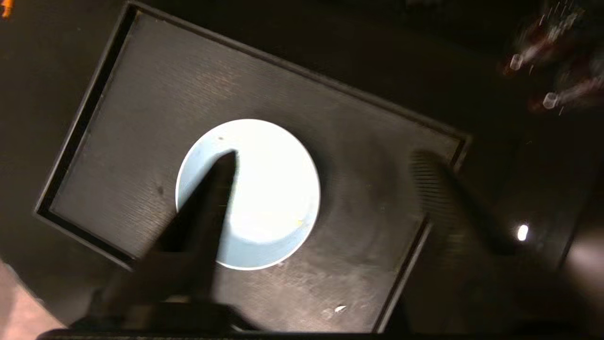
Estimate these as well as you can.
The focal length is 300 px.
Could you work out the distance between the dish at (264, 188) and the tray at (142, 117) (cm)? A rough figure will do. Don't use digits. fifteen centimetres
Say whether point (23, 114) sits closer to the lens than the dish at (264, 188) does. nope
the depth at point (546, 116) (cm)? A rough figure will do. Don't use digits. twenty-seven centimetres
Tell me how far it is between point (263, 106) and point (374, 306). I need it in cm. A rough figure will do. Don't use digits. twenty-one centimetres
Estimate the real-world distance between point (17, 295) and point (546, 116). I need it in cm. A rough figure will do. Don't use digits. fifty-six centimetres
